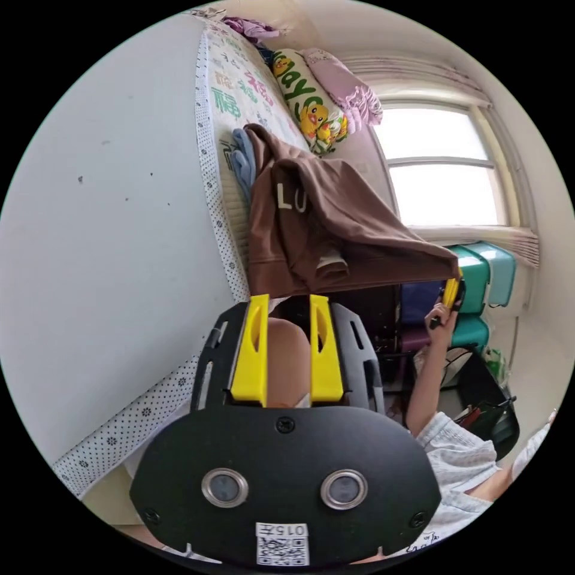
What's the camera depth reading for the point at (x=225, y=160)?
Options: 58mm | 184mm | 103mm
184mm
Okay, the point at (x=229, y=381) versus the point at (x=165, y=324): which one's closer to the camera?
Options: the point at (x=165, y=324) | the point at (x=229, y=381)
the point at (x=229, y=381)
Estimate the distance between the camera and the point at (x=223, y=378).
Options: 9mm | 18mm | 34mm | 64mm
64mm
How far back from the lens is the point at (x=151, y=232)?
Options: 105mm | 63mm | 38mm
105mm
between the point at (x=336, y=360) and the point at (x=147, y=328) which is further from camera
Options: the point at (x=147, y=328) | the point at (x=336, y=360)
the point at (x=147, y=328)
